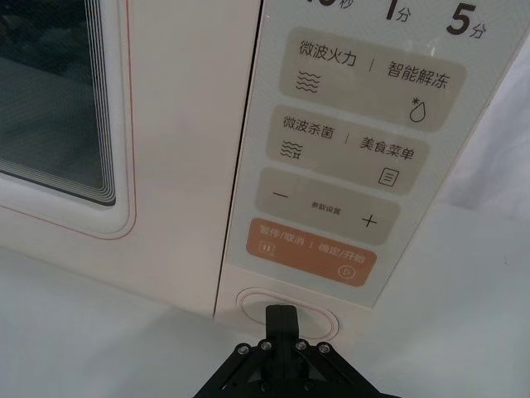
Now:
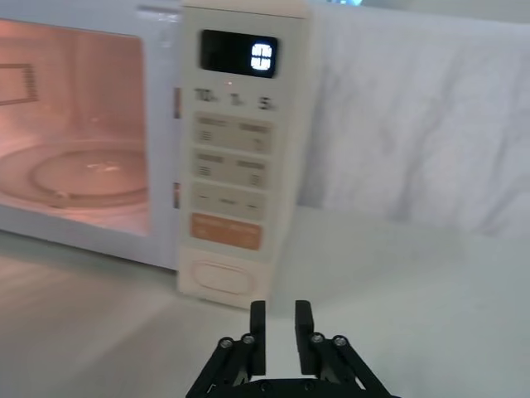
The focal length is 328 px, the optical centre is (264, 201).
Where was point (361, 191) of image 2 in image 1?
hidden
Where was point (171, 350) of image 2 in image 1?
out of view
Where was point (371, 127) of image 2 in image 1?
hidden
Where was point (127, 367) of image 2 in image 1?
out of view
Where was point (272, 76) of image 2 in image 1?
out of view
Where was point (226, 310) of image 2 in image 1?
hidden
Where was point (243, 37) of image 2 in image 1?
out of view
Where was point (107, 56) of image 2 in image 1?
out of view
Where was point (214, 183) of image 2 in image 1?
[307, 175]
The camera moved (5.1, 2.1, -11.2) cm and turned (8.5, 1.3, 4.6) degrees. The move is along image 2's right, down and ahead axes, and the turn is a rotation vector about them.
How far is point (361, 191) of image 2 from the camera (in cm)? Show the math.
In image 1: hidden, so can't triangulate
Depth ≈ 52.7 cm
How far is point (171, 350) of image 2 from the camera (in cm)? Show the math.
In image 1: out of view, so can't triangulate
Depth ≈ 25.3 cm
